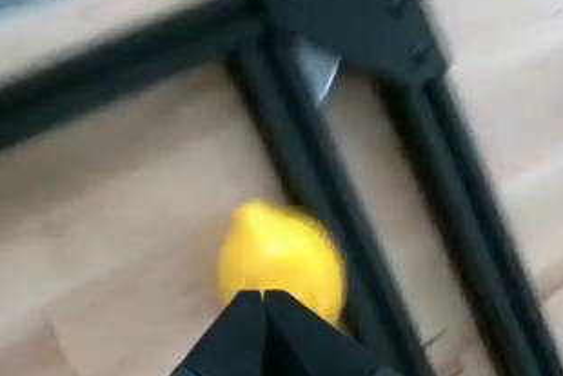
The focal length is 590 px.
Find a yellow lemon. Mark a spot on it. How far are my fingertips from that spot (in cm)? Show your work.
Where the fingertips would meet: pixel (270, 316), depth ~ 10.9 cm
Yellow lemon: pixel (280, 255), depth ~ 19.8 cm
Ahead = object depth - fingertip depth = 19.8 - 10.9 = 8.9 cm
Right of the fingertips ~ 1.2 cm
Down from the fingertips ~ -0.5 cm
Straight-line distance = sqrt(ahead**2 + right**2 + down**2) = sqrt(8.9**2 + 1.2**2 + (-0.5)**2) = 9.0 cm
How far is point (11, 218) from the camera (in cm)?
21.1
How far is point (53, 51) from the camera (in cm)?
21.6
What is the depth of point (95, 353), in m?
0.218
